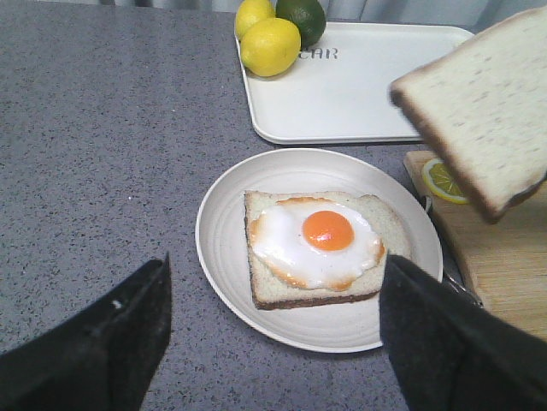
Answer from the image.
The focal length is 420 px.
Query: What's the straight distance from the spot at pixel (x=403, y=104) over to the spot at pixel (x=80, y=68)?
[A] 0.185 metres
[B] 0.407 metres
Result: [B] 0.407 metres
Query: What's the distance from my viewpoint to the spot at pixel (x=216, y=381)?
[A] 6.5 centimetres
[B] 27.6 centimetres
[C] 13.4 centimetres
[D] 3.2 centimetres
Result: [B] 27.6 centimetres
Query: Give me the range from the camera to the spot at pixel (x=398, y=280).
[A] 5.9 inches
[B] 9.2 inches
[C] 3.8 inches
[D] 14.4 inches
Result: [C] 3.8 inches
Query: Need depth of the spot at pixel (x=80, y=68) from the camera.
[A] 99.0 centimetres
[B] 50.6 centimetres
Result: [B] 50.6 centimetres
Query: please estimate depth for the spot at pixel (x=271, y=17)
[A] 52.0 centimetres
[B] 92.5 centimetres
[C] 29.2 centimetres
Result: [A] 52.0 centimetres
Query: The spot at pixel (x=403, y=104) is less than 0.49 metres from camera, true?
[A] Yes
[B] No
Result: [A] Yes
